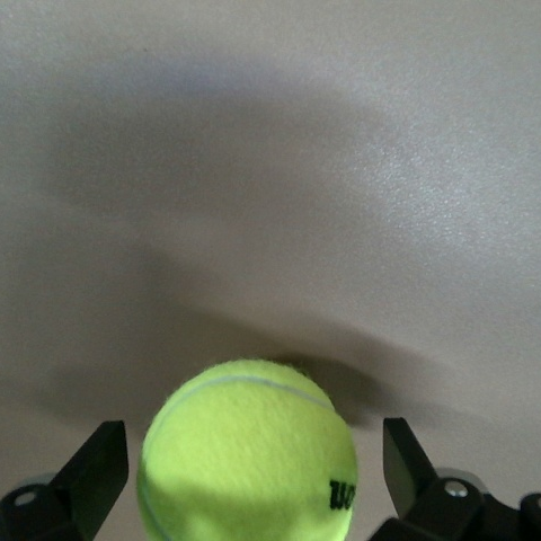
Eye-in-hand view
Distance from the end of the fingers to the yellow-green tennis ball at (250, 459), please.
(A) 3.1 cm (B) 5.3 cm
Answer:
B
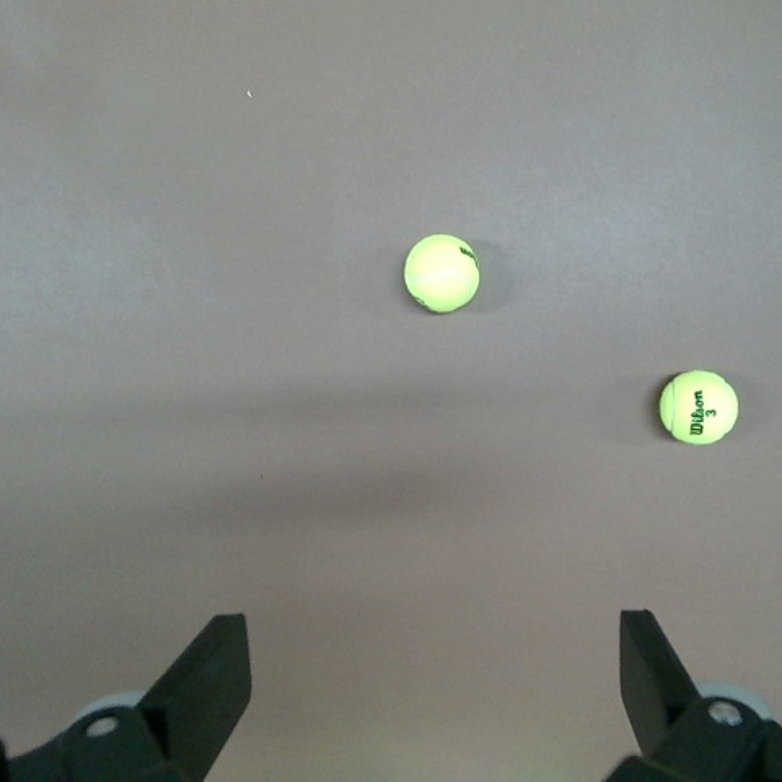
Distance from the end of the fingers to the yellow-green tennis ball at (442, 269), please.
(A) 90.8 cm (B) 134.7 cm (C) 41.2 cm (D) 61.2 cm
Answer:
C
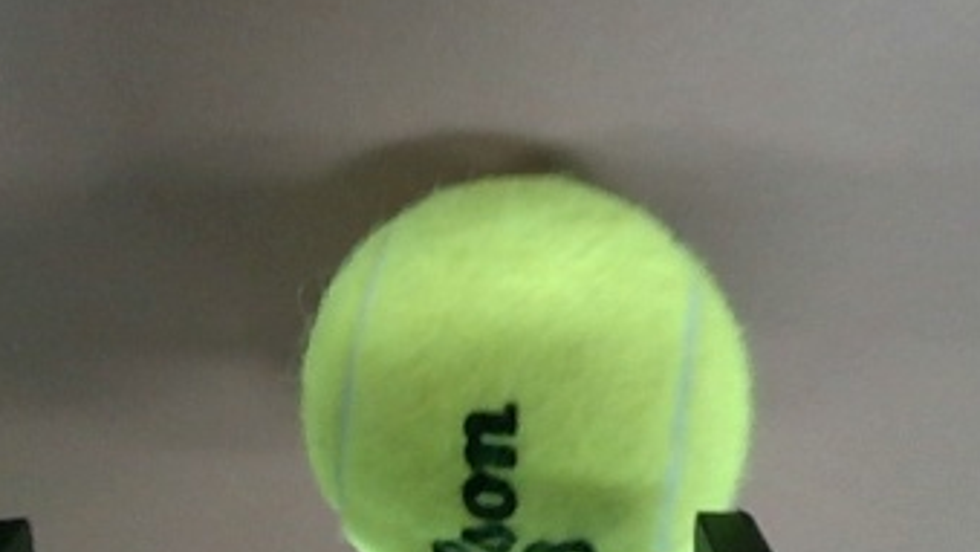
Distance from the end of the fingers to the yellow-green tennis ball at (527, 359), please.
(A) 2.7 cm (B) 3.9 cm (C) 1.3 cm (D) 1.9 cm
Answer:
B
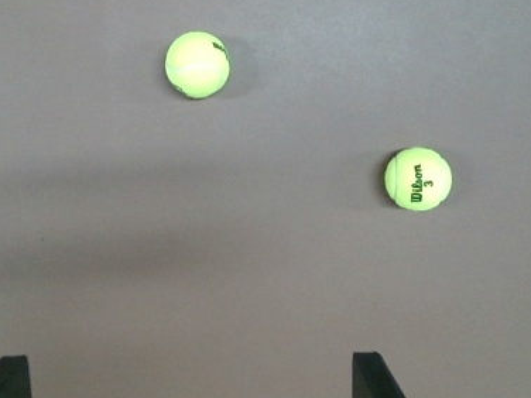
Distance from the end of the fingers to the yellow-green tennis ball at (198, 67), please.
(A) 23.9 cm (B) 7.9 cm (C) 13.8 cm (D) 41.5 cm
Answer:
D
